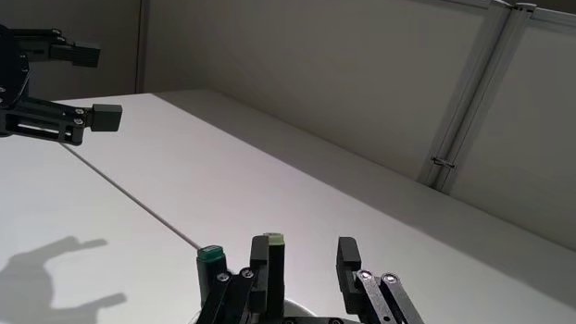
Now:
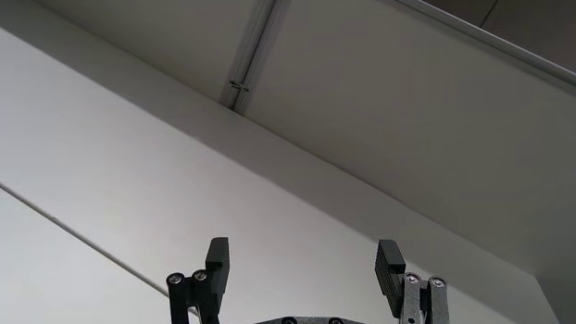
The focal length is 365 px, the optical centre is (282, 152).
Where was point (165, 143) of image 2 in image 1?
[391, 238]
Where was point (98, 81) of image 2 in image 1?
[304, 170]
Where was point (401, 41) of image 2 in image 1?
out of view
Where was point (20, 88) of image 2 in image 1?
[248, 186]
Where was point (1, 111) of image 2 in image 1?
[243, 213]
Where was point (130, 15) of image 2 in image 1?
[318, 100]
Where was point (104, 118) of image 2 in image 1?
[325, 212]
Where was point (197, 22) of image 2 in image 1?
[391, 100]
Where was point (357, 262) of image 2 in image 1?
out of view
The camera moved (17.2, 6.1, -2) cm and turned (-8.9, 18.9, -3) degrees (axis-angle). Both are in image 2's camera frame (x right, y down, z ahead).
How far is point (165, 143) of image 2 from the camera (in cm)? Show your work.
In image 1: (391, 238)
Lens distortion: small
With the camera's turn undone = (391, 238) rotated by (8.9, -18.9, 3) degrees = (263, 179)
Shift in x = 263 - 165 = 98 px
Pixels from centre = 263 - 282 = -19 px
Depth = (focal length · move right - pixels from centre · move ahead) / shift = (365 · 17.2 - (-19) · (-2)) / 98 = (6278 - 38) / 98 = 6240 / 98 = 63.7 cm
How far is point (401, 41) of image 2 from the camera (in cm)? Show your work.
In image 1: out of view, so can't triangulate
Depth ≈ 69.8 cm
